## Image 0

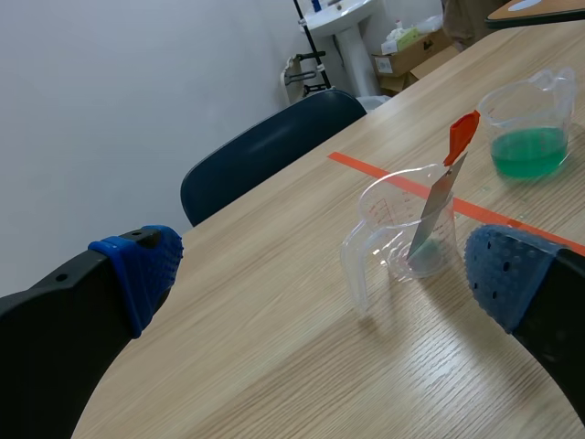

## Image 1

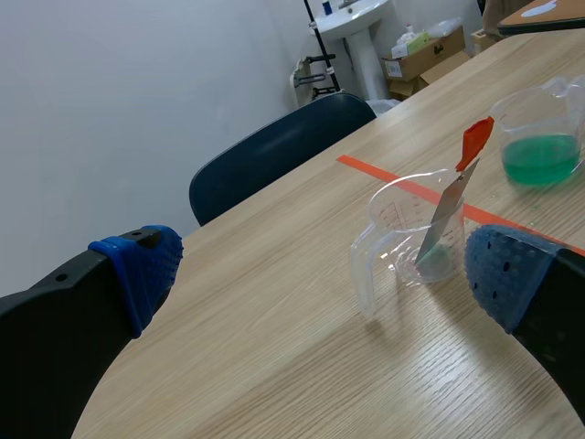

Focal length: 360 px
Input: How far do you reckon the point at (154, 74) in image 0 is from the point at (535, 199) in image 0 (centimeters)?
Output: That's roughly 128 centimetres.
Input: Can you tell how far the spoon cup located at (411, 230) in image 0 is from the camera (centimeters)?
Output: Around 32 centimetres.
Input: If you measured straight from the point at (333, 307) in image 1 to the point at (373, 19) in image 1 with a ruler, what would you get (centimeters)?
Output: roughly 228 centimetres
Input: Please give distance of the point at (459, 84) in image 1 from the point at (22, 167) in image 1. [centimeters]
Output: About 92 centimetres.
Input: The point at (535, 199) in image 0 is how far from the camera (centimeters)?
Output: The depth is 39 centimetres.
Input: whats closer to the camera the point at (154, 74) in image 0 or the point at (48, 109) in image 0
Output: The point at (48, 109) in image 0, by the look of it.
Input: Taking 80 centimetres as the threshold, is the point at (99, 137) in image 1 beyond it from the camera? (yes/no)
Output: Yes
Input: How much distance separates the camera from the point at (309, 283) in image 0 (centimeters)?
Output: Close to 44 centimetres.
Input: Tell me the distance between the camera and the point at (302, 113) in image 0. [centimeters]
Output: 76 centimetres, roughly.
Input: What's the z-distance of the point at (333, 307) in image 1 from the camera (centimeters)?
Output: It's 40 centimetres away.
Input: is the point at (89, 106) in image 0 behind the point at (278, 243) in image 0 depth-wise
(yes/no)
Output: Yes
